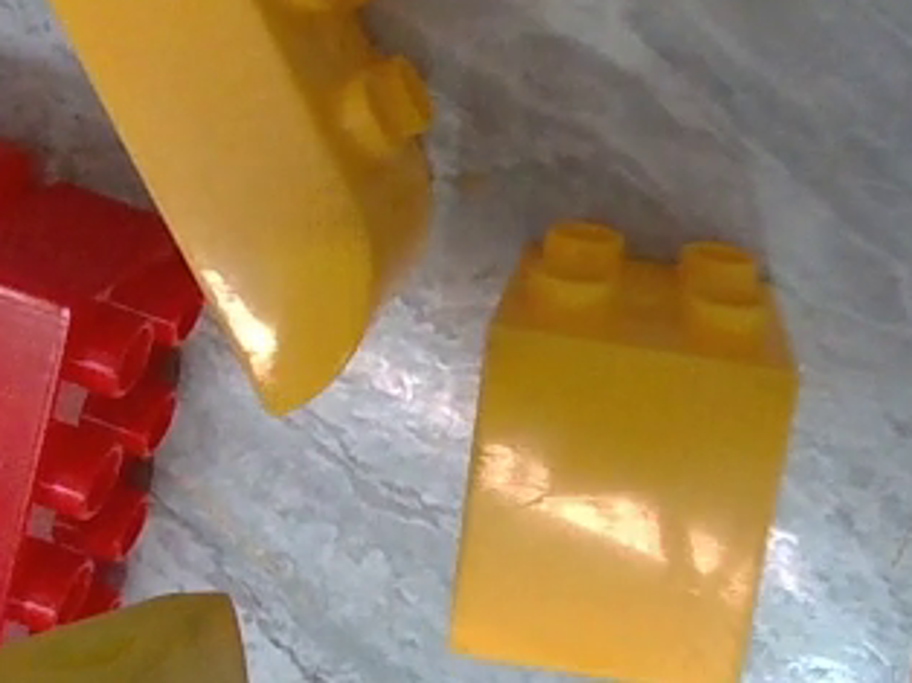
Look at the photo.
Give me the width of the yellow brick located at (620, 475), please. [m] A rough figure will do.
It's about 0.03 meters across.
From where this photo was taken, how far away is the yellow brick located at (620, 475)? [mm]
Depth: 114 millimeters.
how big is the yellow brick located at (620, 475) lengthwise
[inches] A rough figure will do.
I'd guess 2 inches.
